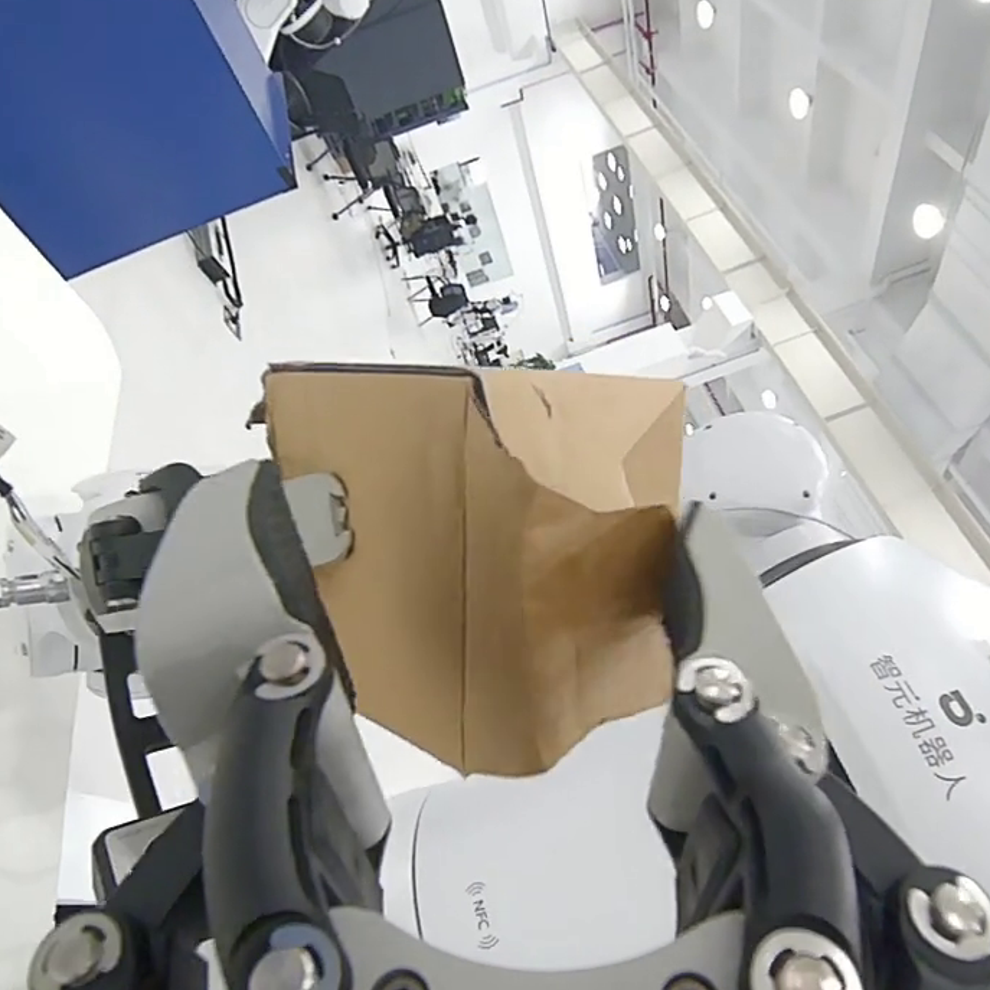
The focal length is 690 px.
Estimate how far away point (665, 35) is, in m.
6.545
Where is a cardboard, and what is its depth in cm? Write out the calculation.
Pixel: (493, 605)
Edges: (465, 772), (475, 374)
Size in pixels = √((475 - 465)² + (772 - 374)²) = 398 px
True size ≈ 8.0 cm
Distance = focal length × true size / size in pixels = 690 × 8.0 / 398 = 13.9 cm
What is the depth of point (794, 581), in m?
0.455
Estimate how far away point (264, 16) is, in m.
1.914
